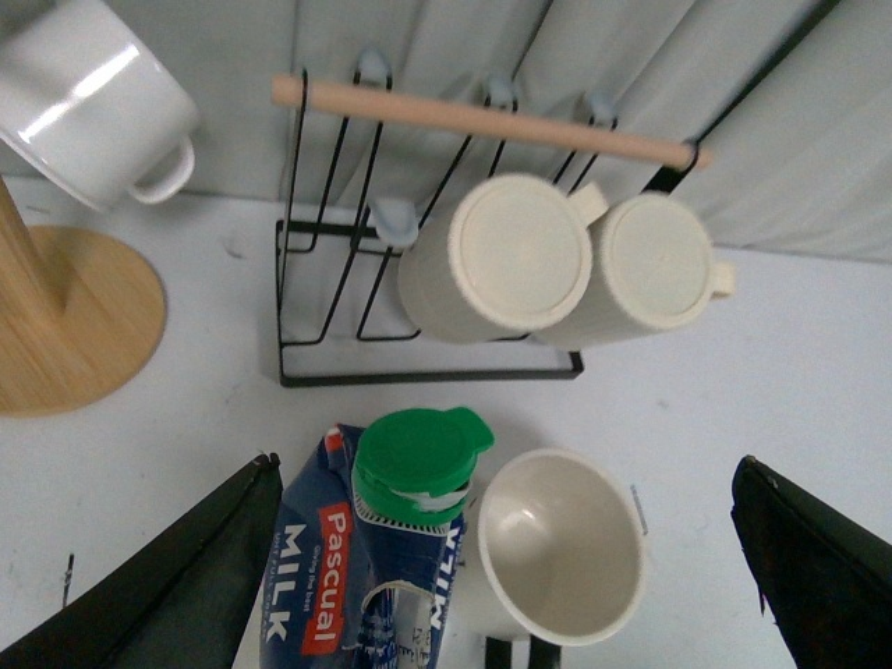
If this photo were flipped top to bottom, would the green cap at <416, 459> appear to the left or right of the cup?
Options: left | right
right

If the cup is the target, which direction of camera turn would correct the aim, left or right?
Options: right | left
left

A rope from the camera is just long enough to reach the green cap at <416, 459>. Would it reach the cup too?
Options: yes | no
no

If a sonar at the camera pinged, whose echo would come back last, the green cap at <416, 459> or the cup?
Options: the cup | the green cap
the cup

